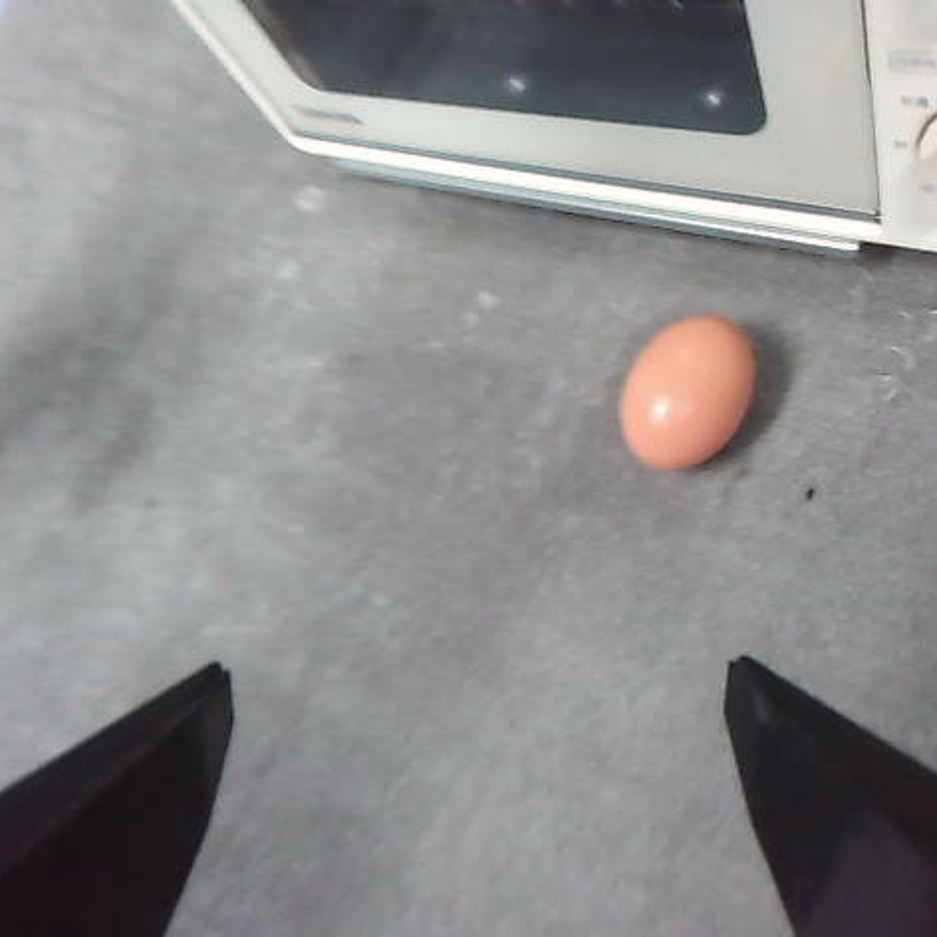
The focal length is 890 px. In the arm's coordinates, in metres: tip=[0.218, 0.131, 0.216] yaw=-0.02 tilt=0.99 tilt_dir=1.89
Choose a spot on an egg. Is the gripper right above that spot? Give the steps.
Egg: at (689, 382)
Going straight down, the gripper lands at: (755, 867)
Offset right in the picture: about 0.008 m (as if seen from straight overhead; perspective puts the point's pixel left of the landing spot)
Offset up in the picture: about 0.148 m
Picture right, in the arm's axes = (cos(yaw), sin(yaw)) = (cos(-0.02), sin(-0.02)) = (1.000, -0.020)
Picture up, in the arm's axes = (-sin(yaw), cos(yaw)) = (0.020, 1.000)
Move = offset right * picture right + offset up * picture up = 0.008 * (1.000, -0.020) + 0.148 * (0.020, 1.000) = (0.011, 0.148) m
Goal = tip + move = (0.218, 0.131) + (0.011, 0.148) = (0.229, 0.279) m
Length of the move = sqrt(0.011^2 + 0.148^2) = 0.148 m
Lined up (within 0.02 m)? 0.148 >= 0.02, so no
